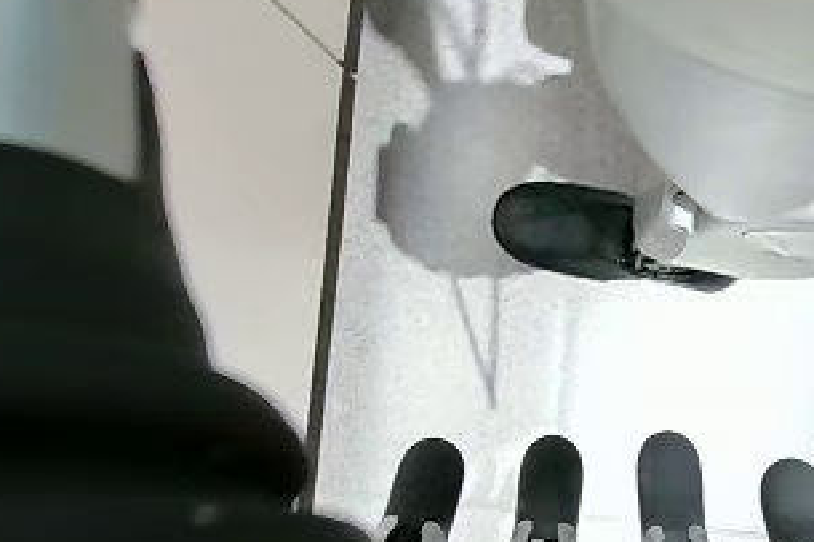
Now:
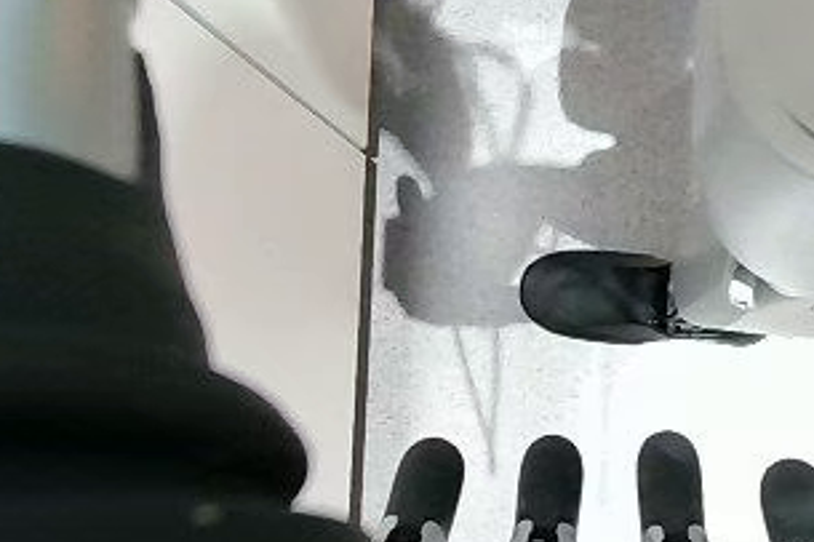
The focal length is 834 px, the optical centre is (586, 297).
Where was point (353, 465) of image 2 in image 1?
[314, 379]
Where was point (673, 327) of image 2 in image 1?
[640, 266]
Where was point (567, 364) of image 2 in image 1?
[534, 295]
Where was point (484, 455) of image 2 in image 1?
[444, 379]
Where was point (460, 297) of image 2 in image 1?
[431, 222]
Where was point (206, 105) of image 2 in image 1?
out of view
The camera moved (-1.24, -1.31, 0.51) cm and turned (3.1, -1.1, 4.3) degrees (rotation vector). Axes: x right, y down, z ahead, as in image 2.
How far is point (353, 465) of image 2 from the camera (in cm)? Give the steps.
In image 1: (314, 379)
Lens distortion: small
With the camera's turn undone = (314, 379) rotated by (-3.1, 1.1, -4.3) degrees = (338, 444)
Parallax in y = 444 - 465 = -21 px
Pixels from centre = 444 - 297 = 147 px
Depth = (focal length * move down - pixels from centre * move ahead) / parallax = (834 * (-1.31) - 147 * 0.51) / (-21) = (-1092.54 - 74.97) / (-21) = -1167.51 / (-21) = 55.6 cm
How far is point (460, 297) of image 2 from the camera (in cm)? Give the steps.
In image 1: (431, 222)
Lens distortion: small
With the camera's turn undone = (431, 222) rotated by (-3.1, 1.1, -4.3) degrees = (444, 279)
Parallax in y = 279 - 297 = -18 px
Pixels from centre = 279 - 297 = -18 px
Depth = (focal length * move down - pixels from centre * move ahead) / parallax = (834 * (-1.31) - (-18) * 0.51) / (-18) = (-1092.54 - (-9.18)) / (-18) = -1083.36 / (-18) = 60.2 cm
